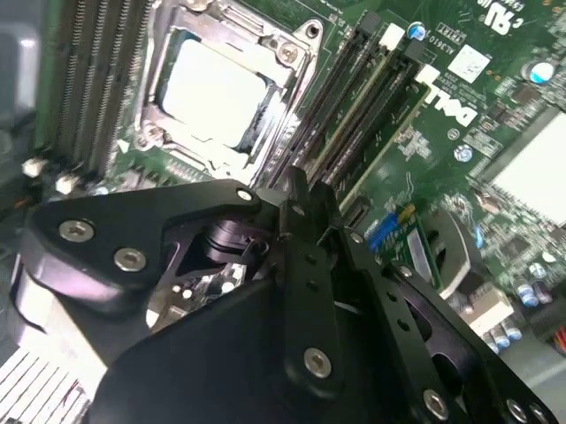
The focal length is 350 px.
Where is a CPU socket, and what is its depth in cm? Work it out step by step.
Position in the image: (228, 75)
Edges: (144, 71), (297, 105)
Span in pixels = √((297 - 144)² + (105 - 71)²) = 157 px
Physical span ≈ 7.8 cm
Depth = focal length × physical span / span in pixels = 350 × 7.8 / 157 = 17.4 cm
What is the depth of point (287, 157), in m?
0.186
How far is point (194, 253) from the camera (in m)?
0.107
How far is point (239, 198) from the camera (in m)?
0.118
